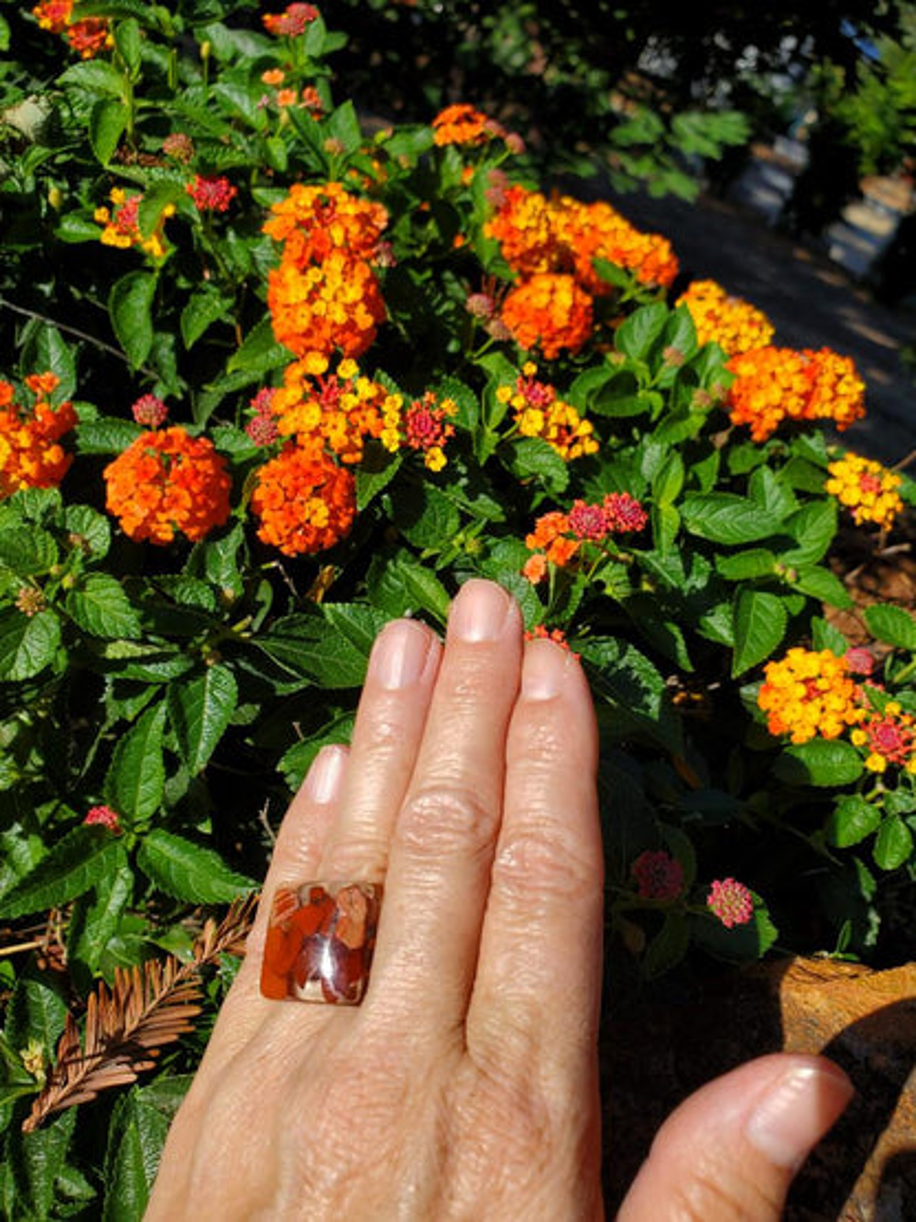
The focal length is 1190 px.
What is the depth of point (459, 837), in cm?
18.7
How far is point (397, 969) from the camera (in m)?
0.177
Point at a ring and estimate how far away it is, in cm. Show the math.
Position in the image: (320, 943)
Edge pixels: (280, 1000), (357, 884)
Size in the image = sqrt((357 - 280)**2 + (1000 - 884)**2) = 139 px
Real size ~ 2.2 cm
Distance from the camera = focal length * real size / size in the image = 1190 * 2.2 / 139 = 18.8 cm
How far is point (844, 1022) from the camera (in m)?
0.252
